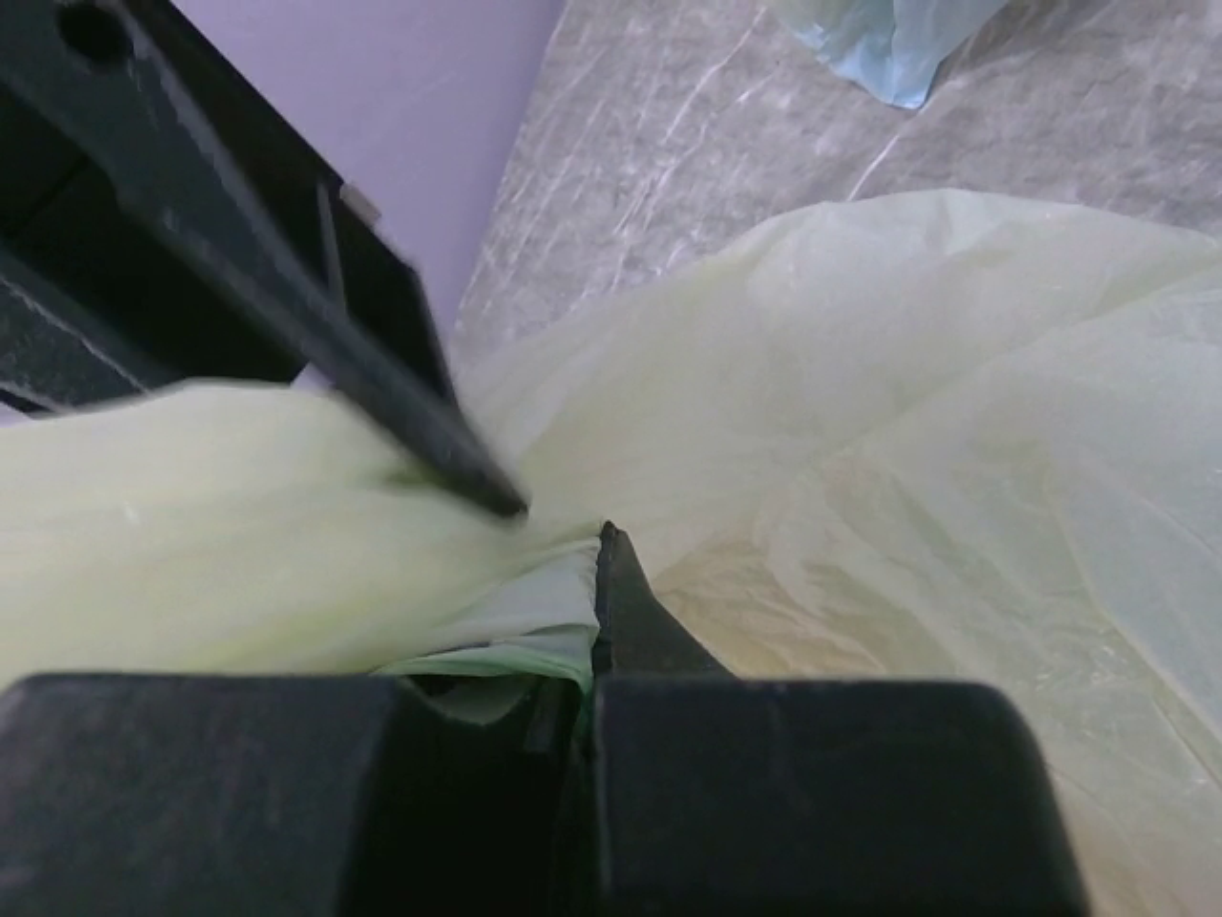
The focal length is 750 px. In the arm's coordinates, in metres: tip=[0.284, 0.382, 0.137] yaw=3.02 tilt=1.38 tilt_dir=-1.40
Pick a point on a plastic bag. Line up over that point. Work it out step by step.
Plastic bag: pixel (898, 440)
Spot straight below the gripper: (924, 594)
Gap right in the image ≈ -0.004 m
Gap up in the image ≈ 0.046 m
Image right, in the arm's axes = (cos(yaw), sin(yaw)) = (cos(3.02), sin(3.02)) = (-0.993, 0.121)
Image up, in the arm's axes = (-sin(yaw), cos(yaw)) = (-0.121, -0.993)
Move = gap right * image right + gap up * image up = -0.004 * (-0.993, 0.121) + 0.046 * (-0.121, -0.993) = (-0.002, -0.046) m
New position = tip + move = (0.284, 0.382) + (-0.002, -0.046) = (0.282, 0.336) m
Distance to move = sqrt((-0.002)^2 + (-0.046)^2) = 0.046 m
Lined up already (within 0.02 m)? 0.046 >= 0.02, so no
